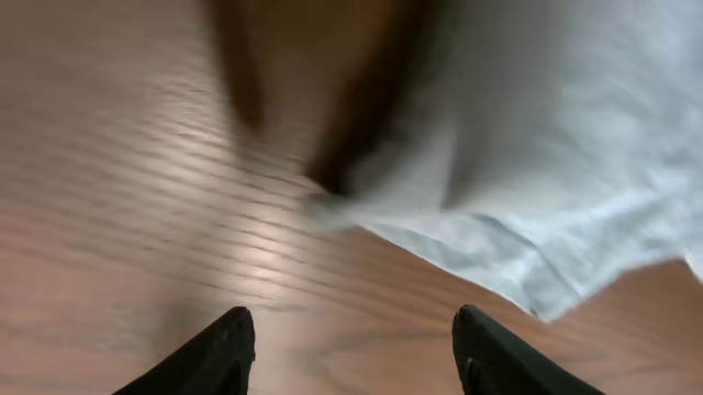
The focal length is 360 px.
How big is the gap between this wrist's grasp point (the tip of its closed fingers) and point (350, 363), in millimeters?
118

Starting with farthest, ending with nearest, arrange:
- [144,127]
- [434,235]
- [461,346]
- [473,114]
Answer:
[434,235] → [473,114] → [144,127] → [461,346]

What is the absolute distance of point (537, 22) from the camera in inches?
4.85

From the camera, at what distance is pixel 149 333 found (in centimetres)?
15.9

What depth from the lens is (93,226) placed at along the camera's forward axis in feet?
0.42

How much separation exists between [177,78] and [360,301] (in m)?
0.12

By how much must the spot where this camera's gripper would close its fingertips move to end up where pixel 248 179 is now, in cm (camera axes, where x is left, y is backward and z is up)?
(3.8, -3.6, 4.1)

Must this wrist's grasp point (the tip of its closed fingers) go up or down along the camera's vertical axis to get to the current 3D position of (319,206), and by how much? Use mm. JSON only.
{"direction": "up", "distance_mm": 30}

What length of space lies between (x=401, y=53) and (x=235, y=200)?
0.08m

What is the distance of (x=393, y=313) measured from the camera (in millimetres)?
183

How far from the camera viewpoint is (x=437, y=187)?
0.15 meters

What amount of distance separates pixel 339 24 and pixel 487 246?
0.390ft

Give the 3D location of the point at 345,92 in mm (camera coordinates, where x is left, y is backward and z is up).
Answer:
(3, -122, 36)

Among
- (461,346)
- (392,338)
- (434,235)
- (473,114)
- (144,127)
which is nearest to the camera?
(461,346)

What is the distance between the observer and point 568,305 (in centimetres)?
20.8

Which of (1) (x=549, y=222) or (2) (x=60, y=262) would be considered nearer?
(2) (x=60, y=262)

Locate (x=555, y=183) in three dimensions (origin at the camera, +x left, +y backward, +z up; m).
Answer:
(-0.090, -0.159, 0.007)

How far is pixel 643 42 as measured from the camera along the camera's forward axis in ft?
0.44

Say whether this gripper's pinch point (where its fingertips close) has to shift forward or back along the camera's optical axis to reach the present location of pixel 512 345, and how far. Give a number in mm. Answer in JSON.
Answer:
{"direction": "back", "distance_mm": 26}

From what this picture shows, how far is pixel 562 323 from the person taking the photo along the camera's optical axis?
0.22 m

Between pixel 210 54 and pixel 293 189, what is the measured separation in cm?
5.4

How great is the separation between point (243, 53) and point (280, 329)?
126 mm

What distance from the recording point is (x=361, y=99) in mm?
125

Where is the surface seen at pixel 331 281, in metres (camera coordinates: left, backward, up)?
(0.011, -0.164, -0.038)

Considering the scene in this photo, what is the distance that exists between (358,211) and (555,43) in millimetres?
96

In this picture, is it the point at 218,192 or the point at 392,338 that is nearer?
the point at 218,192

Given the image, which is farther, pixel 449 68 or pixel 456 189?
pixel 456 189
